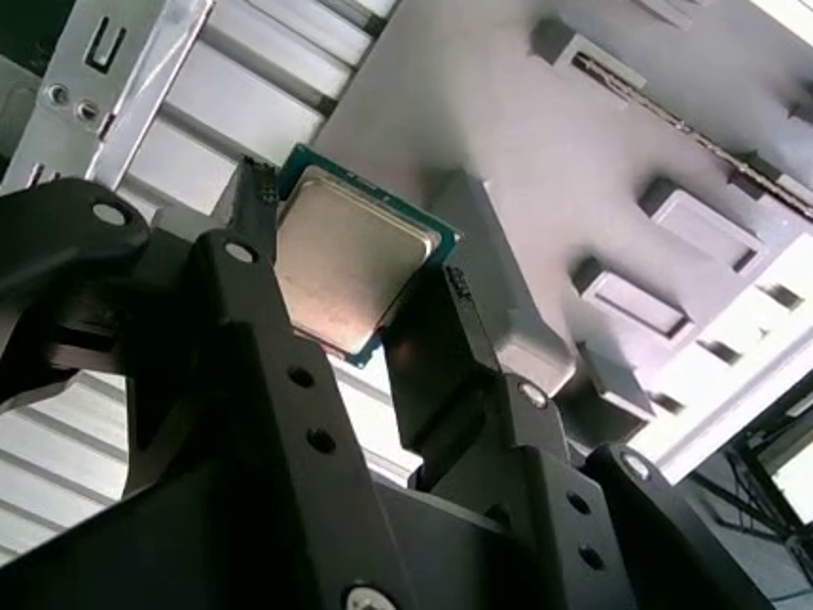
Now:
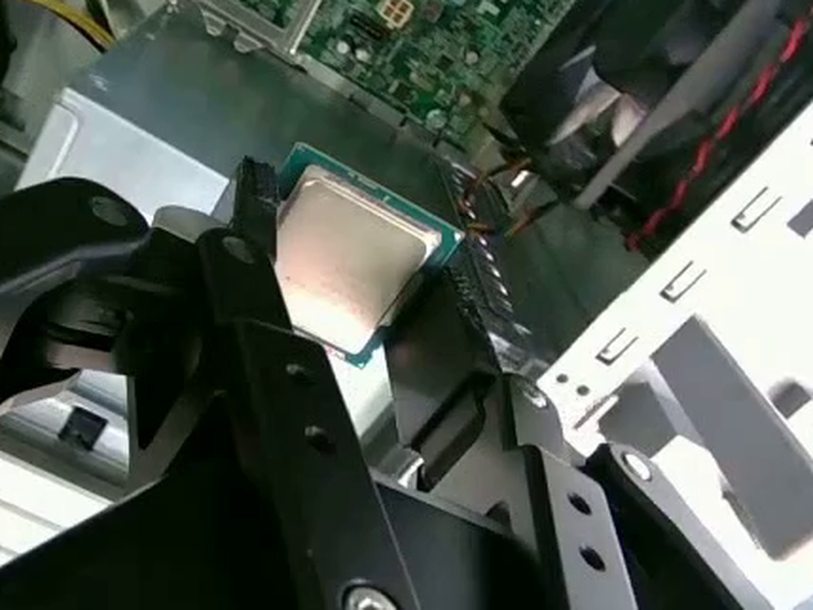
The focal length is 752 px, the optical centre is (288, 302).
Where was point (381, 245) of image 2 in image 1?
moved
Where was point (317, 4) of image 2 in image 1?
out of view
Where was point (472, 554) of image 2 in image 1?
on the gripper
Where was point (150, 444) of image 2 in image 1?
on the gripper
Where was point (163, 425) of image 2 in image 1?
on the gripper
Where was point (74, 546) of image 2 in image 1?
on the gripper
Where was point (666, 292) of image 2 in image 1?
out of view
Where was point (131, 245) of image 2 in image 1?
on the gripper
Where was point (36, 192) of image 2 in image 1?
on the gripper
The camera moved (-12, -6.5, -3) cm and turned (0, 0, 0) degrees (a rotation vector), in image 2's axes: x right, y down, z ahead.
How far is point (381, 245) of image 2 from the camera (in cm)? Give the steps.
Same point in image 1: it moved, so can't triangulate
Estimated depth ~ 14.7 cm
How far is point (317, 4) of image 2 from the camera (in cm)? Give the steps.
Same point in image 1: out of view, so can't triangulate
Estimated depth ~ 29.5 cm
